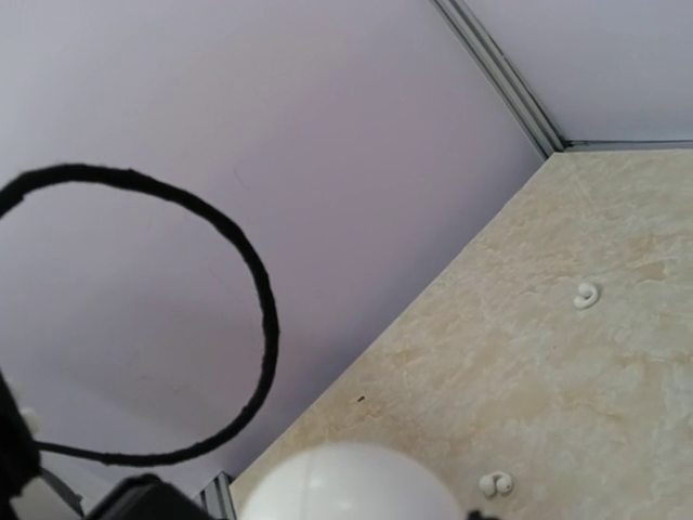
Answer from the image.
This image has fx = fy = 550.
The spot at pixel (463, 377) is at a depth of 58.3 centimetres.
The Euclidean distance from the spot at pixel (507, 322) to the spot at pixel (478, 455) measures 17.4 centimetres.
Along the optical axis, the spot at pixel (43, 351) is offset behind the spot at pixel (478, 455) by 20.2 centimetres.
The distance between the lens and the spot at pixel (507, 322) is 60.2 centimetres.
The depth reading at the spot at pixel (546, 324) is 55.2 centimetres.
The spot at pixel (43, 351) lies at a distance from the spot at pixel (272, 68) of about 49.3 centimetres.
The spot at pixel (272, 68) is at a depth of 73.4 centimetres.
